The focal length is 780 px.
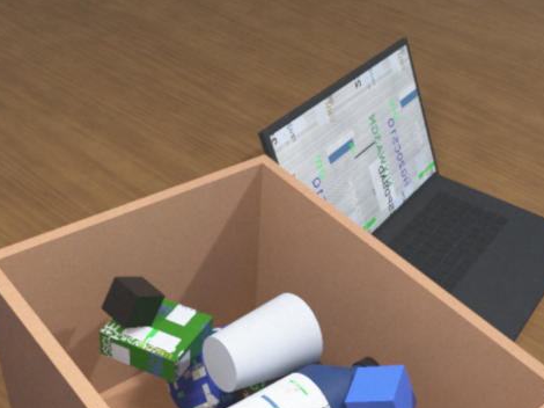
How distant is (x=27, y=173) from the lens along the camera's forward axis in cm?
116.1

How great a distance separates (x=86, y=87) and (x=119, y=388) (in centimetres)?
68.2

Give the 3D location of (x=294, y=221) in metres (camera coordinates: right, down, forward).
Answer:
(0.023, 0.018, 0.799)

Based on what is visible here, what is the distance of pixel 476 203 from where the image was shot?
113.7 cm

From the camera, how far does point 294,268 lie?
0.829m

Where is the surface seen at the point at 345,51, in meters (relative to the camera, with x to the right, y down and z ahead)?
(0.146, -0.300, 1.559)

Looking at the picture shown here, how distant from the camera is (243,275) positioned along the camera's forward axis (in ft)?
2.901

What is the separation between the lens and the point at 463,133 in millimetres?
1325

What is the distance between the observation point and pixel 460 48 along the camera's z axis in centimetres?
160.8

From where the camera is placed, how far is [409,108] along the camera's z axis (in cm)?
112.8

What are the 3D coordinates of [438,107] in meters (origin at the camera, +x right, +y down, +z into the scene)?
(0.297, -0.173, 1.396)

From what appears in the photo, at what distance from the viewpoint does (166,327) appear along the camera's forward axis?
72.2cm

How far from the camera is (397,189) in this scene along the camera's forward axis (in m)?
1.104
